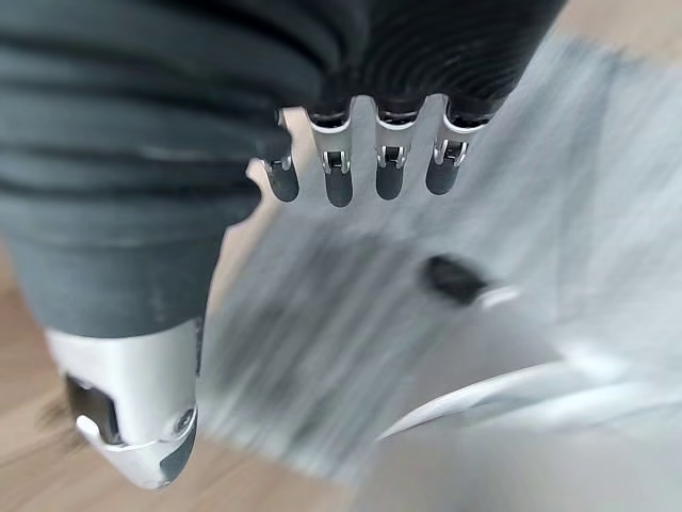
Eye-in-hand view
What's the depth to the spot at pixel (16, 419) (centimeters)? 46.9cm.
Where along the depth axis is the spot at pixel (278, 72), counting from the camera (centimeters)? 4.8cm.
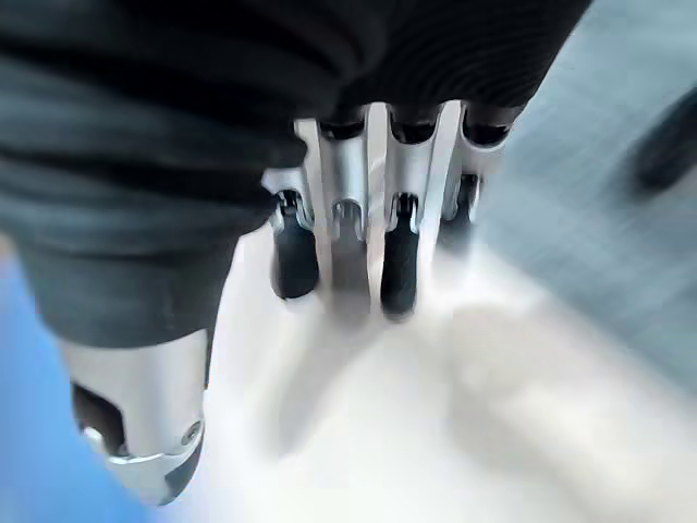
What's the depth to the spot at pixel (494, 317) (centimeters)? 14.6cm.
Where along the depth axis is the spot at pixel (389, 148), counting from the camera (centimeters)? 11.9cm.
